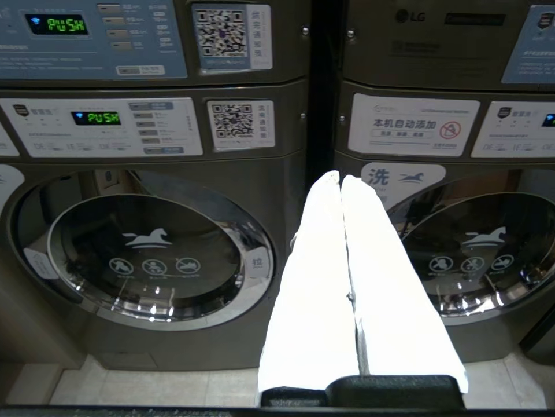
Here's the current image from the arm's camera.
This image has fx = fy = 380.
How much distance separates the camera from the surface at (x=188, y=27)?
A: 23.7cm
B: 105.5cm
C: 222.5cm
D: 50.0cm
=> D
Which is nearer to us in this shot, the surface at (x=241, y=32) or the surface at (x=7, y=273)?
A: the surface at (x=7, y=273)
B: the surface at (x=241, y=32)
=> B
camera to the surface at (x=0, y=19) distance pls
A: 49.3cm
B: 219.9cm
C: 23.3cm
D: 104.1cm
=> A
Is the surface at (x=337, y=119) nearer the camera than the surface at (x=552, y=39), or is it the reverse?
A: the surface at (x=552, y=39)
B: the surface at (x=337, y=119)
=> A
